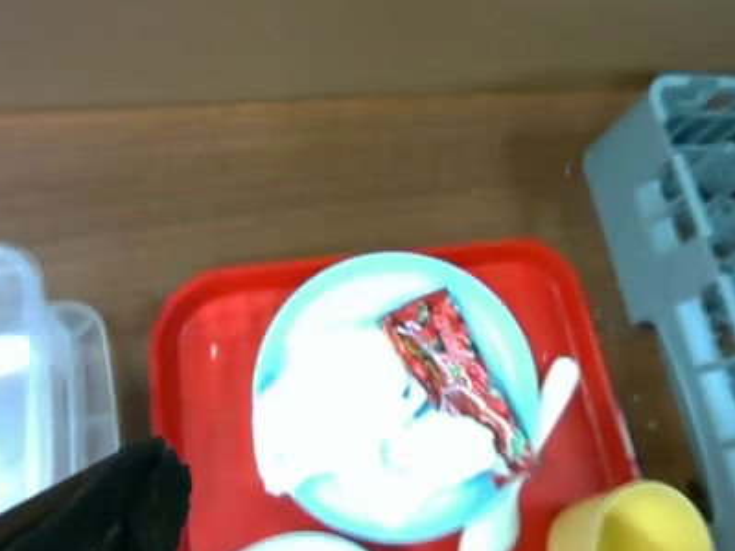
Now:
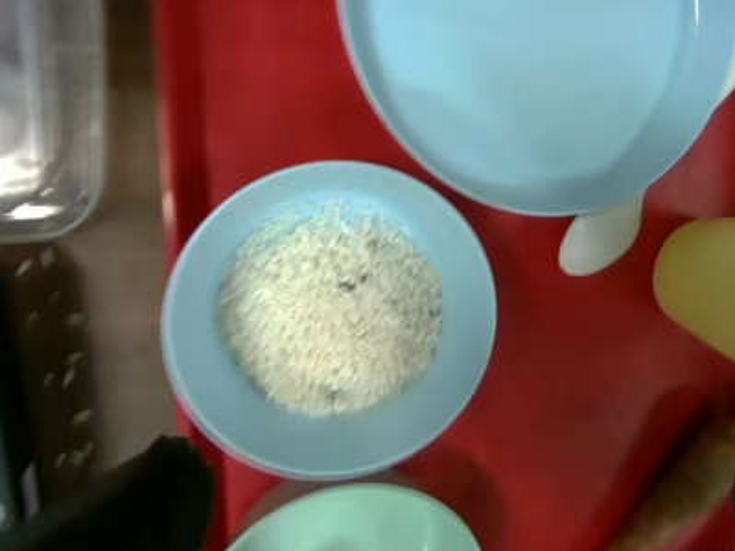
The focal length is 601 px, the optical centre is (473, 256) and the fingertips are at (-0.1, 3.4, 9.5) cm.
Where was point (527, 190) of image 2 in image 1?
[421, 519]
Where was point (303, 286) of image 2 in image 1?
out of view
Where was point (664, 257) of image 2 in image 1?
[551, 539]
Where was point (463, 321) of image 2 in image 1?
out of view
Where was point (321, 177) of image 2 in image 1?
out of view
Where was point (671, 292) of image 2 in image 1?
out of view
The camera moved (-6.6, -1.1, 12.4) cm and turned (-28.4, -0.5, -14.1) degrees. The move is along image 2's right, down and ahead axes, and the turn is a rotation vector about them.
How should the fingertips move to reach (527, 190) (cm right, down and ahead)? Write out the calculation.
In image 1: (421, 519)
Lens distortion: small
With the camera's turn undone = (421, 519) rotated by (28.4, 0.5, 14.1) degrees = (408, 191)
Shift in x = 408 - 527 = -119 px
Pixels from centre = 408 - 473 = -65 px
Depth = (focal length · move right - pixels from centre · move ahead) / shift = (601 · (-6.6) - (-65) · 12.4) / (-119) = (-3966.6 - (-806)) / (-119) = -3160.6 / (-119) = 26.6 cm
Right of the camera = (x - centre x) · depth / focal length = (527 - 473) · 26.6 / 601 = 2.4 cm
Down from the camera = (y - centre y) · depth / focal length = (190 - 256) · 26.6 / 601 = -2.9 cm
Offset = (right, down, depth) - fingertips = (2.4, -2.9, 26.6) - (-0.1, 3.4, 9.5) = (2.5, -6.3, 17.1) cm
Between the fingers? no
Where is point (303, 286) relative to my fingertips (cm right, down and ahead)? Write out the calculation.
In image 1: out of view, so can't triangulate
Estimated depth ≈ 24.9 cm
Right of the camera = (x - centre x) · depth / focal length = (303 - 473) · 24.9 / 601 = -7.0 cm
Down from the camera = (y - centre y) · depth / focal length = (286 - 256) · 24.9 / 601 = 1.2 cm
Offset = (right, down, depth) - fingertips = (-7.0, 1.2, 24.9) - (-0.1, 3.4, 9.5) = (-6.9, -2.2, 15.4) cm
Between the fingers? no
